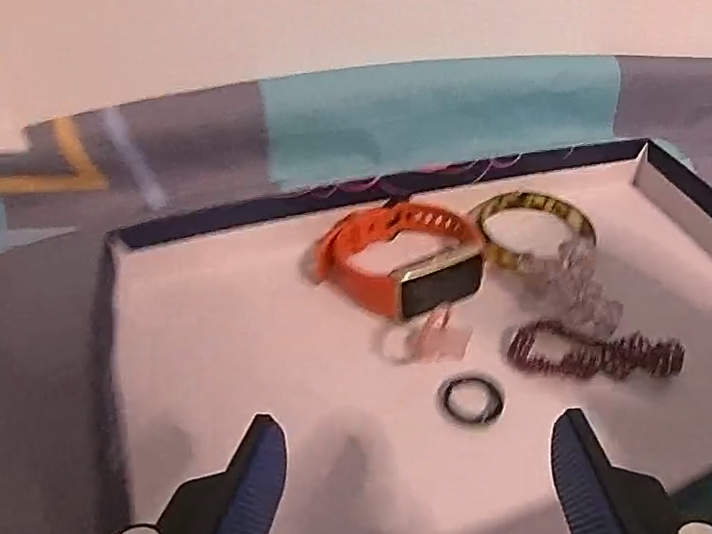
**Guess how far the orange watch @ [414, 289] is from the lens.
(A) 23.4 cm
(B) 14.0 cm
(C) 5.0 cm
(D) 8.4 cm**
(A) 23.4 cm

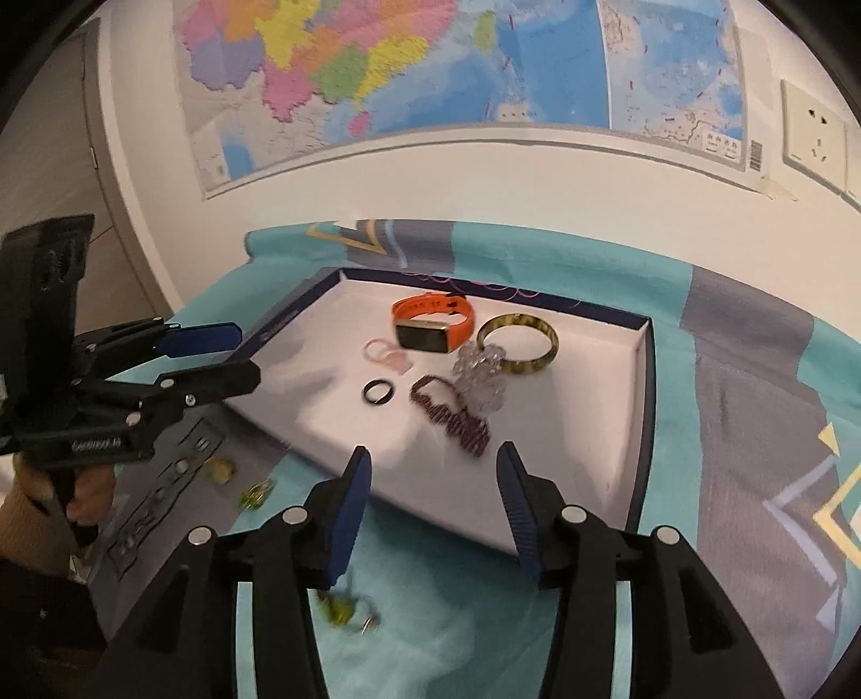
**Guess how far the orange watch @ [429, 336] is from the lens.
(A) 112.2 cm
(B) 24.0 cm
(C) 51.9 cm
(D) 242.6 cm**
(B) 24.0 cm

